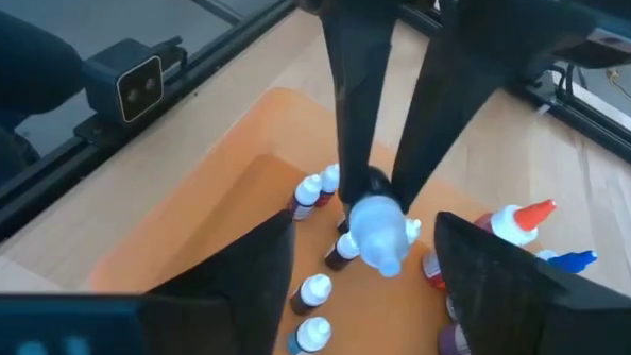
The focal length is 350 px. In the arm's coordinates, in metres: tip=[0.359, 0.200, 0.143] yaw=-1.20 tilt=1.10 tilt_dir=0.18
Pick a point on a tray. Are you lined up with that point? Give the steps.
Tray: at (207, 197)
Going straight down, the gripper lands at: (366, 233)
Error right in the picture ≈ -0.060 m
Error up in the picture ≈ 0.100 m
Picture right, in the arm's axes = (cos(yaw), sin(yaw)) = (cos(-1.20), sin(-1.20)) = (0.362, -0.932)
Picture up, in the arm's axes = (-sin(yaw), cos(yaw)) = (0.932, 0.362)
Move = error right × picture right + error up × picture up = -0.060 × (0.362, -0.932) + 0.100 × (0.932, 0.362) = (0.071, 0.092) m
Target = tip + move = (0.359, 0.200) + (0.071, 0.092) = (0.430, 0.292) m
Length of the move = √(0.071² + 0.092²) = 0.116 m
Lined up (within 0.02 m)? 0.116 ≥ 0.02, so no
